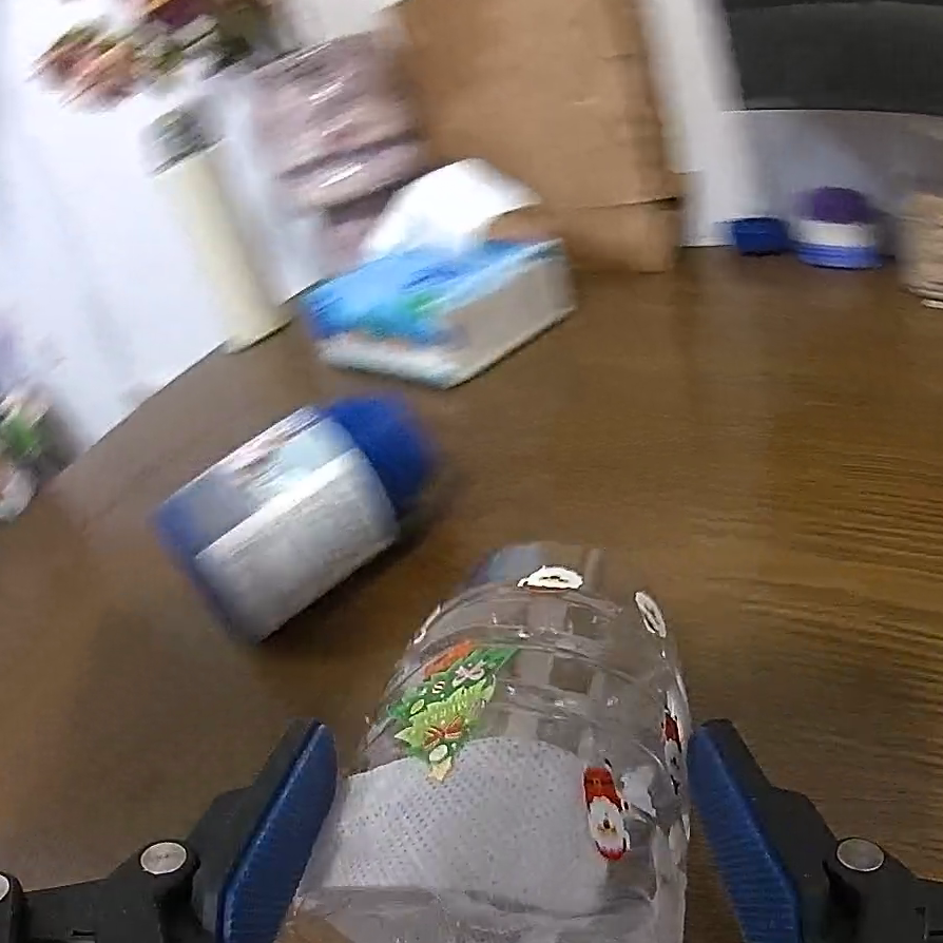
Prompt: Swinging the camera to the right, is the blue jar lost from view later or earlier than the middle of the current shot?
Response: earlier

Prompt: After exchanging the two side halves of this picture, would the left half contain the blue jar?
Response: no

